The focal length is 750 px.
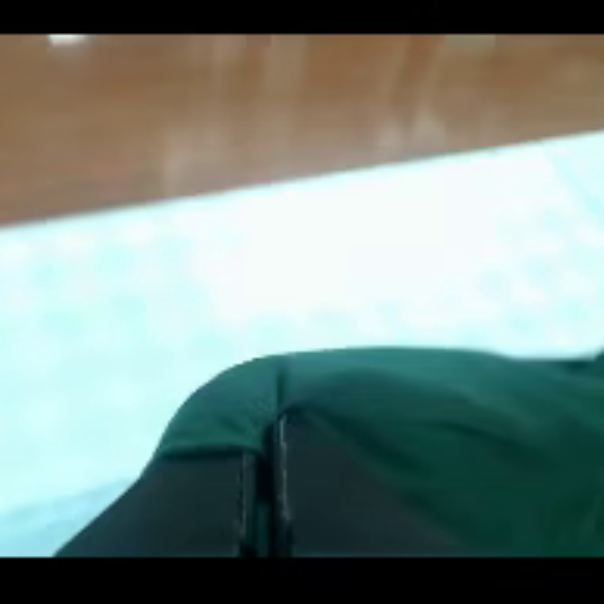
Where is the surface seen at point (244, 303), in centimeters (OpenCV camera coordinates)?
(-6.8, 0.2, 88.2)

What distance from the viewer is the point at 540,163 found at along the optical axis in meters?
1.133

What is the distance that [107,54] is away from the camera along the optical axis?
3.645 ft

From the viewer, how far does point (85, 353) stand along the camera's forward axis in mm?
803

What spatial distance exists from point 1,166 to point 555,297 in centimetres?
73.0

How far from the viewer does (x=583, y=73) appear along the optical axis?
1.285 m

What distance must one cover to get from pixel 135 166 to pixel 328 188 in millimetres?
261

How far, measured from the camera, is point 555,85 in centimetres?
125.2

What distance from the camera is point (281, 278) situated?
3.005ft

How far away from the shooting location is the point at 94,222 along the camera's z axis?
0.920 metres

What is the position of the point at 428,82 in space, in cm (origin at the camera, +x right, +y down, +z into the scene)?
(20.0, -34.9, 120.0)

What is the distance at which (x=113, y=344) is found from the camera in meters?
0.816

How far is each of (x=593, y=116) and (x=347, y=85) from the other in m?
0.402

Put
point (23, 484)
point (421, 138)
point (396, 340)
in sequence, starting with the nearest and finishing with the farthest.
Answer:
point (23, 484), point (396, 340), point (421, 138)

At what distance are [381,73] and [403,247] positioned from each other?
0.361 metres

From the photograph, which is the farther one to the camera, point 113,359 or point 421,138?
point 421,138

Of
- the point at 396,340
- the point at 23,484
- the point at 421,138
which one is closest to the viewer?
the point at 23,484

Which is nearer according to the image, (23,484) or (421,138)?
(23,484)

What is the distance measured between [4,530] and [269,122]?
0.662 m

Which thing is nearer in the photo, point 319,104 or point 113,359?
point 113,359

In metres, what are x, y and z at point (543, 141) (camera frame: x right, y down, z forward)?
(0.370, -0.246, 1.164)

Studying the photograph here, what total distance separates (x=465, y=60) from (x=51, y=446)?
35.95 inches

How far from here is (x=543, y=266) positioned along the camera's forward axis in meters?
1.002
